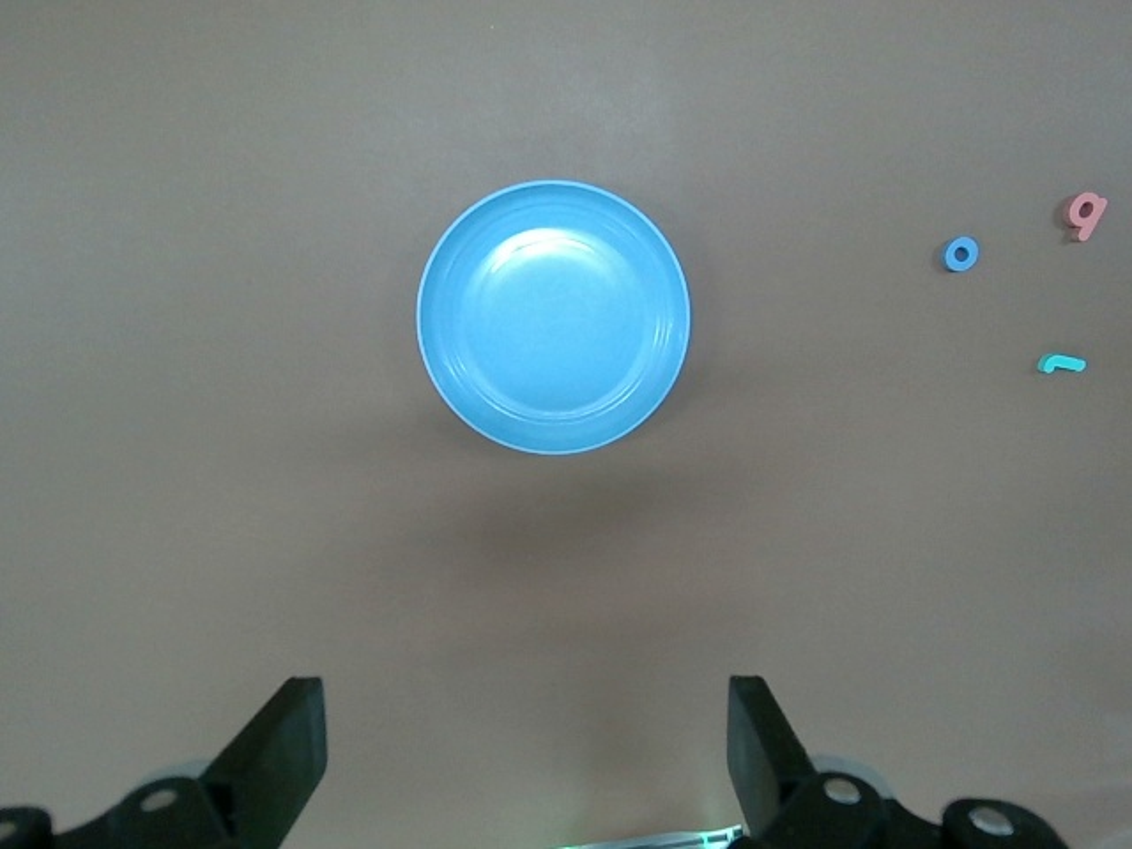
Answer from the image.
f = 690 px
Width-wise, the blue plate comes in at 195 mm.
